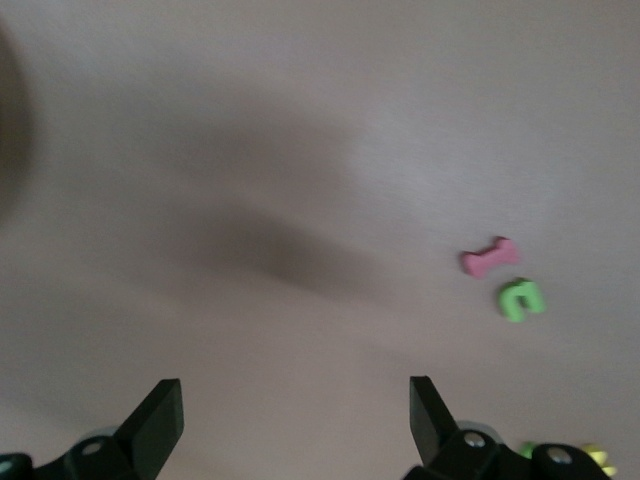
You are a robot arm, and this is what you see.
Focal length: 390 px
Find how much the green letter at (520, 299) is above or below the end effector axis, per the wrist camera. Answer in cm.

0.9 cm up

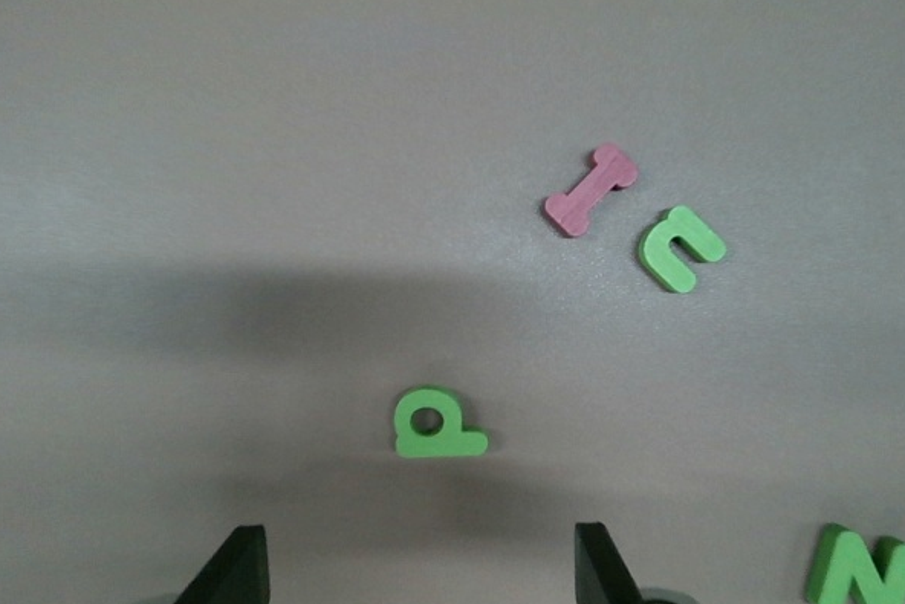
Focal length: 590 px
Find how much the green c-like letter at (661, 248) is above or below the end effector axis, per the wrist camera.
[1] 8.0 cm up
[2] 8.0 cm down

[1] 8.0 cm up

